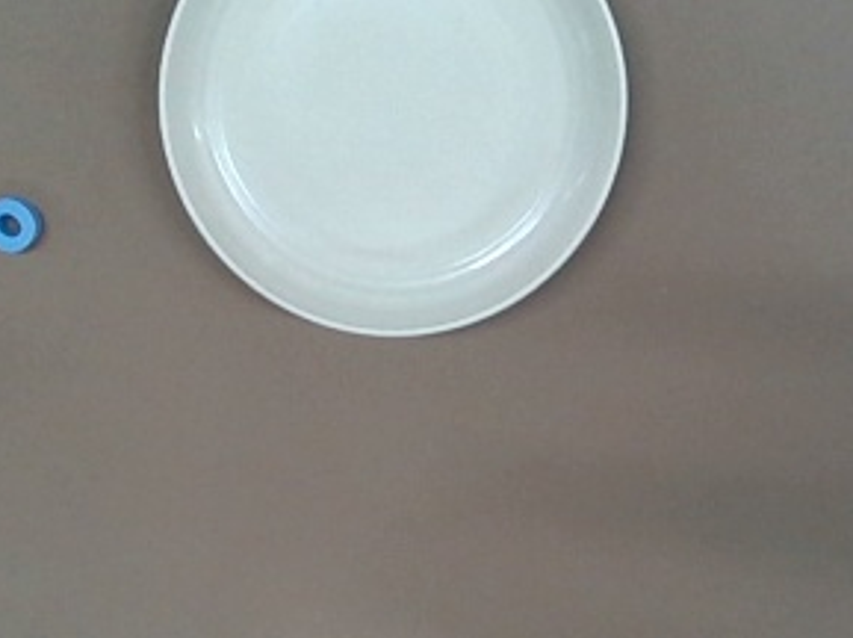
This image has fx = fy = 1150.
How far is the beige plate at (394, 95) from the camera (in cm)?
48.7
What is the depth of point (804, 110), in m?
0.504
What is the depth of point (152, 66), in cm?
50.5
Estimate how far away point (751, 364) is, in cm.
54.4
